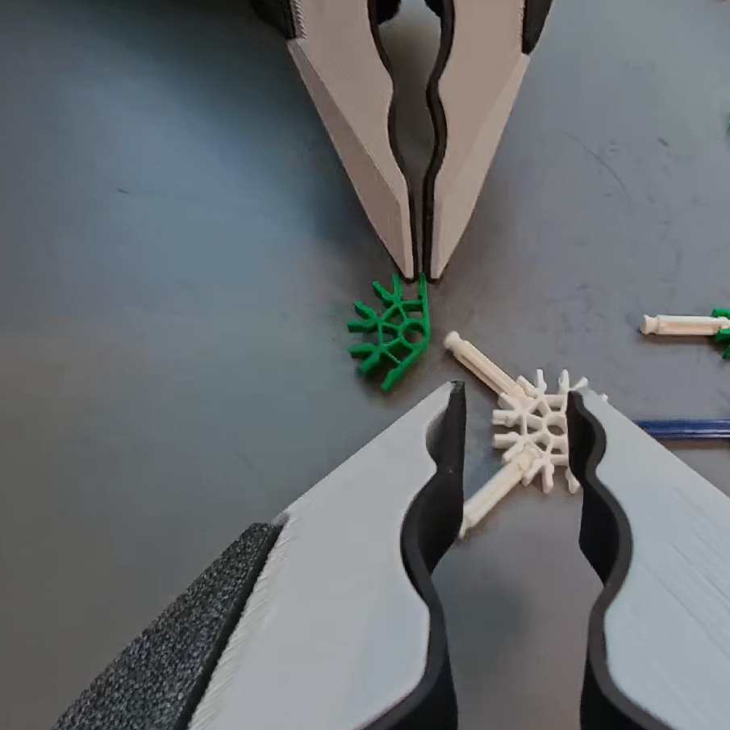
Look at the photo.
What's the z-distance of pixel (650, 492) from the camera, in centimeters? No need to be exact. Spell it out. Nine centimetres.
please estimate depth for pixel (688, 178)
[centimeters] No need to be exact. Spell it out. Twenty-three centimetres.
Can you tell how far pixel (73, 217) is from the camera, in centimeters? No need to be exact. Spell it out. Twenty-four centimetres.
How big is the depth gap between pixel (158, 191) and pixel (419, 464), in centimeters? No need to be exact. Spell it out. Fourteen centimetres.
